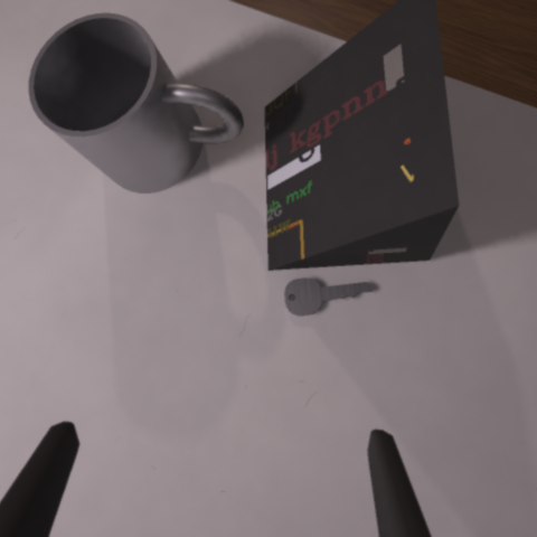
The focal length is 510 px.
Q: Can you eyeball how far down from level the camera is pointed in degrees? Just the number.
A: 74
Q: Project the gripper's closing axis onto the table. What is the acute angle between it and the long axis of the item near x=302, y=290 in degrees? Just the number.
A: 6
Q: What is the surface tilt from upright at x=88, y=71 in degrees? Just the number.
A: 0
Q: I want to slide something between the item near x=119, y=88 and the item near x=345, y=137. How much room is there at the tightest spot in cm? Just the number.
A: 2.5
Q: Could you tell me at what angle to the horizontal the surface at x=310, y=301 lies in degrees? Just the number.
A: 0
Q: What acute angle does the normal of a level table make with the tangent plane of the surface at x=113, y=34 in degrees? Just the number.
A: 0
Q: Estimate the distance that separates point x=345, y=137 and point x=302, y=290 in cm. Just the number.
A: 8.7
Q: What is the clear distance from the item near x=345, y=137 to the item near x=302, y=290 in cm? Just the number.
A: 0.6
